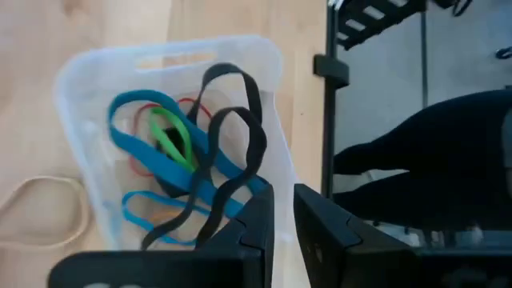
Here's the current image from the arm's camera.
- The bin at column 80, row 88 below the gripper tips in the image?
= no
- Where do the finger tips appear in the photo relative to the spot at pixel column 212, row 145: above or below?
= below
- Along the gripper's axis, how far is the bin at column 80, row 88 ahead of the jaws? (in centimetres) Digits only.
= 10.4
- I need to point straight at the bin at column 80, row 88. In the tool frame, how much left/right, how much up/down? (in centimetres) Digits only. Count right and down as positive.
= [-14.7, -3.0]
